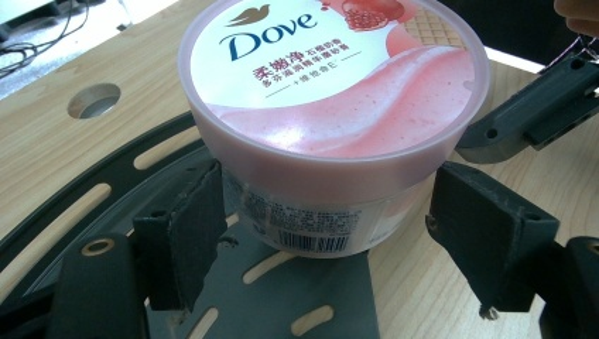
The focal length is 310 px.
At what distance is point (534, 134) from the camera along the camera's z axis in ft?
0.302

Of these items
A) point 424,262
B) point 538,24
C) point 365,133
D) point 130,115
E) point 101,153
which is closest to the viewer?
point 365,133

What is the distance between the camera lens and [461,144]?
0.094m

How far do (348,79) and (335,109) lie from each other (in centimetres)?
1.0

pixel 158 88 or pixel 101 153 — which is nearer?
pixel 101 153

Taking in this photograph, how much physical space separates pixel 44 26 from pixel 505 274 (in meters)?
2.097

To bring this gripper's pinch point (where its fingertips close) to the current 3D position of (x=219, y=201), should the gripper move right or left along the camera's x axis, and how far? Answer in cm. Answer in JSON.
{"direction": "left", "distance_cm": 3.3}

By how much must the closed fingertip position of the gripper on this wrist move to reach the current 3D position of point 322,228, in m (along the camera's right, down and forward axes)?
(-0.003, 0.009, -0.026)

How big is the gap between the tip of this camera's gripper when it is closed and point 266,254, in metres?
0.093

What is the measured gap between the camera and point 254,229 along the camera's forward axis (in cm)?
10.8

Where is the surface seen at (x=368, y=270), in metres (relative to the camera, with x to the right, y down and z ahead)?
(0.040, 0.059, 0.180)

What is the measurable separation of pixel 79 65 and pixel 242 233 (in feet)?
0.926

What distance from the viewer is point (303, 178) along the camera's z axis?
0.070 meters

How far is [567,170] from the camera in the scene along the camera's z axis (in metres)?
0.210

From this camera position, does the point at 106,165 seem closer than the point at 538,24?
Yes

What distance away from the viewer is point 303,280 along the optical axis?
0.179 meters

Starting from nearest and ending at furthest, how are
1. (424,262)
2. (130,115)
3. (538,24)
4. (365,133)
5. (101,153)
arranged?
(365,133) < (424,262) < (101,153) < (130,115) < (538,24)

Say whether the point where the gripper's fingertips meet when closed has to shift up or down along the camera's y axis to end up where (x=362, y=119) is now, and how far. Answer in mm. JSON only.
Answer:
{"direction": "up", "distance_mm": 19}

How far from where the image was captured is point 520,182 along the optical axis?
0.207m

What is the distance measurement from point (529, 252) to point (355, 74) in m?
0.056

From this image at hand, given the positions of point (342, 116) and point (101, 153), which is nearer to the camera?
point (342, 116)

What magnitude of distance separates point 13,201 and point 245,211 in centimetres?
23.9

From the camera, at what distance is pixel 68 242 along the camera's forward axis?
0.198 metres

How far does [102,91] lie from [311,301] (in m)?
0.290

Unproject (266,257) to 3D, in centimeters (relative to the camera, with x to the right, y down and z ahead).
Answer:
(-2.1, 5.4, 18.9)

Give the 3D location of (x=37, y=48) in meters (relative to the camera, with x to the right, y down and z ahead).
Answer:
(-1.220, -0.564, 1.417)

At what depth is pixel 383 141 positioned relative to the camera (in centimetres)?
6.7
